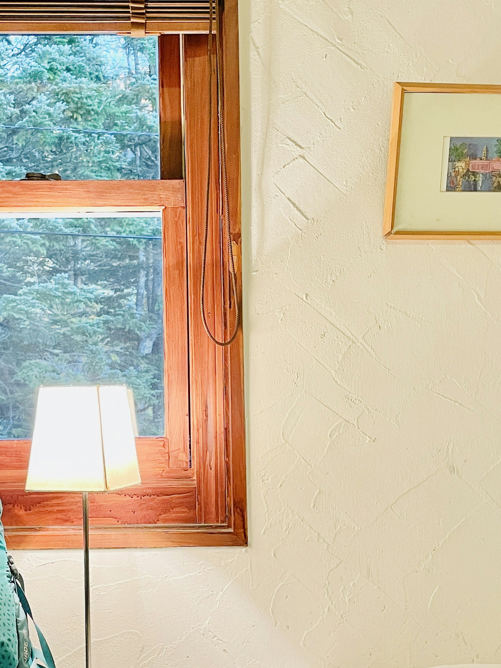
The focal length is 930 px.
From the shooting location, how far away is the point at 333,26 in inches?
70.3

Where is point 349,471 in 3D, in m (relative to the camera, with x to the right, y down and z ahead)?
(0.19, 0.26, 1.74)

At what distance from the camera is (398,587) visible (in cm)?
172

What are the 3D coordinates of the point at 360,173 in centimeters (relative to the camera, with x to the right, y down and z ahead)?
(20, -30, 178)

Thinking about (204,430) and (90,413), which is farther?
(204,430)

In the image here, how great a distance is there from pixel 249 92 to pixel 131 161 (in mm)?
264

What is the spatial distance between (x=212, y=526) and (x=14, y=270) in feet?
2.06

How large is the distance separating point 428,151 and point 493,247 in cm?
22

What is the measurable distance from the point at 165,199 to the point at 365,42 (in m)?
0.47

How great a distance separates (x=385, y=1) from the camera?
1799 millimetres

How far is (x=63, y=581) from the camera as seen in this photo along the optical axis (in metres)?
1.68

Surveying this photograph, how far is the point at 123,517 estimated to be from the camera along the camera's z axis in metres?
1.74

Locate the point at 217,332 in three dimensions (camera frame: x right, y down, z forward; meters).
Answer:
(-0.06, 0.00, 1.75)

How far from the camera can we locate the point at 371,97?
5.85ft

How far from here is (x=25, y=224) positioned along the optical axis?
5.91 ft

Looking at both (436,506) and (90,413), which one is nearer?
(90,413)

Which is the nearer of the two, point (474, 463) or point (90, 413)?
point (90, 413)

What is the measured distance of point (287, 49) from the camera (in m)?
1.78

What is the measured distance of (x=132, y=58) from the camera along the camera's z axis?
1863 millimetres

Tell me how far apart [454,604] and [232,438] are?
521 mm

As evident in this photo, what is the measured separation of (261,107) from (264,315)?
386mm
